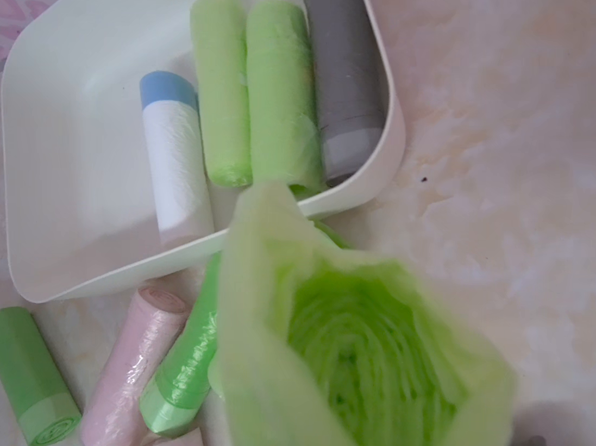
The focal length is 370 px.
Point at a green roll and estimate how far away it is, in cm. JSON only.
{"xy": [45, 408], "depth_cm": 35.7}
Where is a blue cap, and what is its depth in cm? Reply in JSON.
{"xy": [161, 84], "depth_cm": 31.7}
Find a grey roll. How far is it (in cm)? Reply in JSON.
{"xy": [349, 101], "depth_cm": 25.0}
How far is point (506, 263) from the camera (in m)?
0.24
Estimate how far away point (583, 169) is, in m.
0.23
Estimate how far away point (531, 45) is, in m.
0.25
